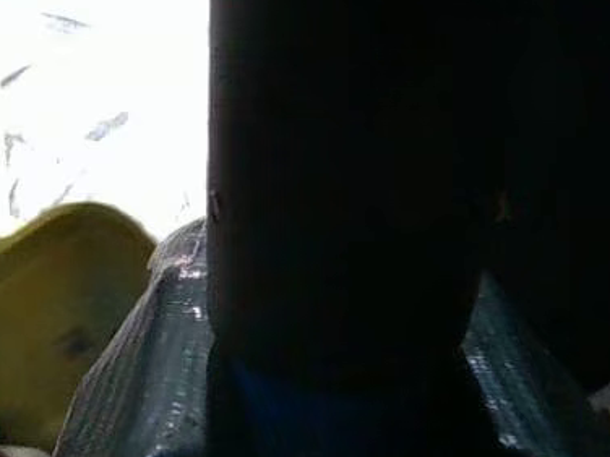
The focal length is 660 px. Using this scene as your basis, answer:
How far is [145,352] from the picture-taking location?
0.062m

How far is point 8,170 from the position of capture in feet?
3.831

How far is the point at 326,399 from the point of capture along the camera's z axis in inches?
2.42

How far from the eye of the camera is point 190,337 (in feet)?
0.209

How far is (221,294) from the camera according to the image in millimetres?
62

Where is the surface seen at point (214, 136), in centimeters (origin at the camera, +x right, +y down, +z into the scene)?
(-0.8, -0.8, 5.9)

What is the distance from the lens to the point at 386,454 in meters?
0.066

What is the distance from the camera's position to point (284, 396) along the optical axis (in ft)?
0.203

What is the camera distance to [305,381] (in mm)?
61

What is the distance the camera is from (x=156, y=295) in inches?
2.70
